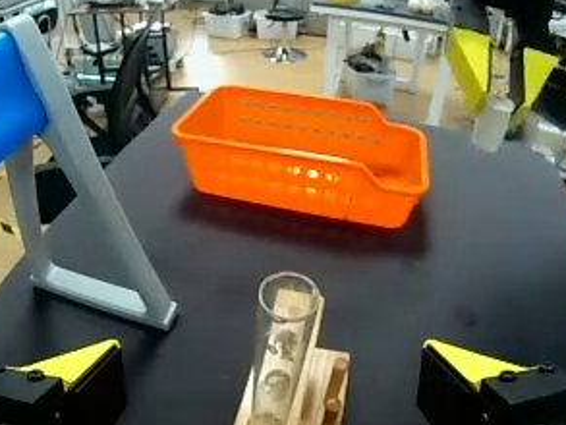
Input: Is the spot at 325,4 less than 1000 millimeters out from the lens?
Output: No.
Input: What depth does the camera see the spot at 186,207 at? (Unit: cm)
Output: 48.5 centimeters.
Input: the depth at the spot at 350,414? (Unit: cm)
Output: 29.8 centimeters.
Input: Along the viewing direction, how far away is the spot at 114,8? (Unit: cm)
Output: 156.8 centimeters.
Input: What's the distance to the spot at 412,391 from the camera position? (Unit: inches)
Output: 12.3 inches.
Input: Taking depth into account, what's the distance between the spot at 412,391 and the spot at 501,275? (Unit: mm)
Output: 188 millimeters.
